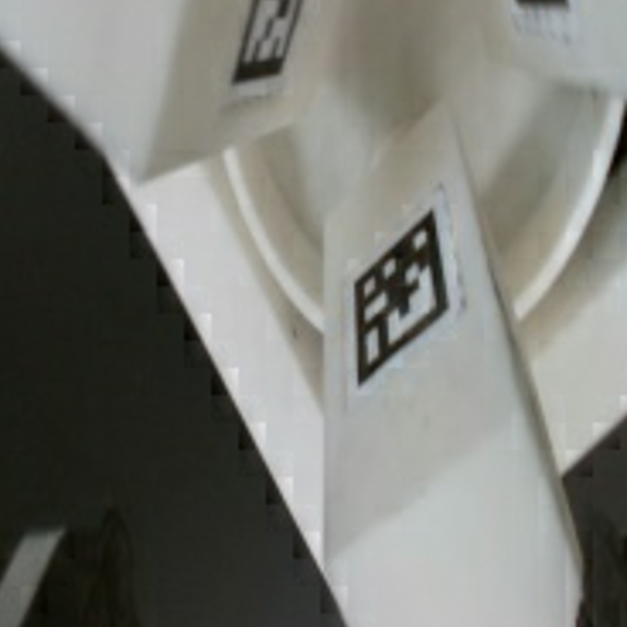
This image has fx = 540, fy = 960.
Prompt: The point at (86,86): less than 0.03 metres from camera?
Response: Nope

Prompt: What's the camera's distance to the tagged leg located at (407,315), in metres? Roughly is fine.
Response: 0.11

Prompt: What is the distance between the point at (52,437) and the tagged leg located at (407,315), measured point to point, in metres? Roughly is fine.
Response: 0.16

